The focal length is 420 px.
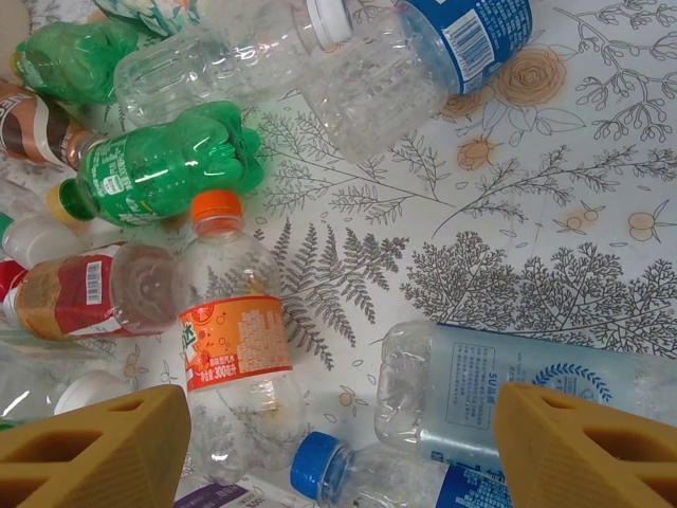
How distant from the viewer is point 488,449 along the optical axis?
167 mm

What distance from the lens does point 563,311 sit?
21.3 centimetres

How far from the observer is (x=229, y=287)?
0.734ft

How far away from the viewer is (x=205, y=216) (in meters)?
0.250

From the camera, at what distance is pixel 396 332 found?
0.192 meters

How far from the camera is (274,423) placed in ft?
0.693

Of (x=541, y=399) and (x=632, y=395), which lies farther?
(x=632, y=395)

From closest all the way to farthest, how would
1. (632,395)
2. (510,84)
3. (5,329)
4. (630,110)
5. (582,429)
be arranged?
(582,429), (632,395), (630,110), (510,84), (5,329)

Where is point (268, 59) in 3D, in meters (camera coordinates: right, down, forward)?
(-0.045, -0.123, 0.263)

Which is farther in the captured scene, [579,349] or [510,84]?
[510,84]

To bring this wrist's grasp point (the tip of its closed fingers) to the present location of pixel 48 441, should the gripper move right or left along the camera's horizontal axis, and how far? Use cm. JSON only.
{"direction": "left", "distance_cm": 5.0}

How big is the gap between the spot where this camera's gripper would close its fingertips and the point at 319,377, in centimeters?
16.1

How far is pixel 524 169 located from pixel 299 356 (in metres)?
0.171

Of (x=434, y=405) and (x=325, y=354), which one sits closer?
(x=434, y=405)

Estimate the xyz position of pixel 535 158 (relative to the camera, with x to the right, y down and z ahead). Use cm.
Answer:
(11.1, -5.4, 23.4)

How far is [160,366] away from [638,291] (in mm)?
292

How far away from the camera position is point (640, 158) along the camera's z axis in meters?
0.216

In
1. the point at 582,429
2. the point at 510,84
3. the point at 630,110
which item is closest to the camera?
the point at 582,429

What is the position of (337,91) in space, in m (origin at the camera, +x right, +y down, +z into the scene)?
(-0.001, -0.085, 0.219)

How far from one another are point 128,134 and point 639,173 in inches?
11.69

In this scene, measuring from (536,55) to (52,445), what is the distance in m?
0.285

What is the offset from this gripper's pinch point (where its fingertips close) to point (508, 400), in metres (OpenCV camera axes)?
(0.035, -0.003, -0.006)

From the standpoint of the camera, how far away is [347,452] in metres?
0.209

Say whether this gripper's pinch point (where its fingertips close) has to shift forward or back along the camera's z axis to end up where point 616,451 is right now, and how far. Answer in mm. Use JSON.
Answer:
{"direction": "back", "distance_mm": 22}

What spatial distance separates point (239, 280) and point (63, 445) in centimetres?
15.7

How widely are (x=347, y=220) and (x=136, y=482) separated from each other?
206 mm

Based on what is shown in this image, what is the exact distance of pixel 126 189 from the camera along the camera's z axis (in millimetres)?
259
